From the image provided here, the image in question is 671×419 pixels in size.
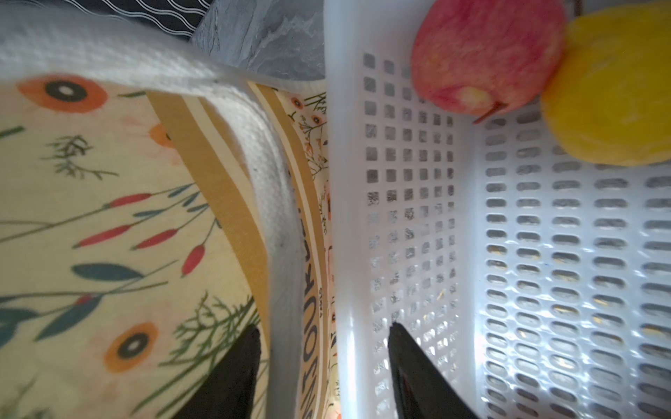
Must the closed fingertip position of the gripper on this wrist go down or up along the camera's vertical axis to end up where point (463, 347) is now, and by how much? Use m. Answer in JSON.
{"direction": "down", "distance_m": 0.047}

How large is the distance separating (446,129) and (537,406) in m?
0.172

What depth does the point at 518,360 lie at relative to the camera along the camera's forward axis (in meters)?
0.152

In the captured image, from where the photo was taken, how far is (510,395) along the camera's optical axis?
156 mm

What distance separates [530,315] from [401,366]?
0.387ft

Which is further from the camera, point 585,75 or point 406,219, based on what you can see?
point 406,219

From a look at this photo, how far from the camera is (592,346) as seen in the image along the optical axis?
0.128 metres

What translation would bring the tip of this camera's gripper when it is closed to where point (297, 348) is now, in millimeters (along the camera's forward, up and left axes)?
(18, -15, 12)

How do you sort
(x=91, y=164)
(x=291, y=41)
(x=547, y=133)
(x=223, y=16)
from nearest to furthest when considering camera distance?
(x=91, y=164)
(x=547, y=133)
(x=291, y=41)
(x=223, y=16)

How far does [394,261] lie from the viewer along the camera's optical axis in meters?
0.131

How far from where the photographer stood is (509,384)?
0.156 m

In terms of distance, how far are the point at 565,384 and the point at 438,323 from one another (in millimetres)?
72

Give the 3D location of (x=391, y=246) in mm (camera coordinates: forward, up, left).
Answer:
(129, -22, -37)

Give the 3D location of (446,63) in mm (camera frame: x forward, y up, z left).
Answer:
(101, 57, -53)

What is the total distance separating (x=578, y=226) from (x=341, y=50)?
0.154 metres

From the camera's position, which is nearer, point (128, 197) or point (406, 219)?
point (128, 197)

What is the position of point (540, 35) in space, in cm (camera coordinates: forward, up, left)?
(8.8, 5.9, -8.1)

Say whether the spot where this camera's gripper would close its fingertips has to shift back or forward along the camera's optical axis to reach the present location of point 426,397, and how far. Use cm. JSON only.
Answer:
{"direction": "back", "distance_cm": 3.0}

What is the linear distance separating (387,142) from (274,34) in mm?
267

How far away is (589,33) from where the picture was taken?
92 millimetres

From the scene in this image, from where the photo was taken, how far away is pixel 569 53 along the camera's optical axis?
0.312ft

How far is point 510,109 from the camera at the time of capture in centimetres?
10.8

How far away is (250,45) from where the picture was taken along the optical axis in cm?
34.3

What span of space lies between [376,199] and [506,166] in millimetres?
92

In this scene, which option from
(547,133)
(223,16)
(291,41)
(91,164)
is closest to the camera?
(91,164)

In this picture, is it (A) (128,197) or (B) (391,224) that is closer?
(A) (128,197)

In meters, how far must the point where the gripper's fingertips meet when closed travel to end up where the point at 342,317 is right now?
0.026
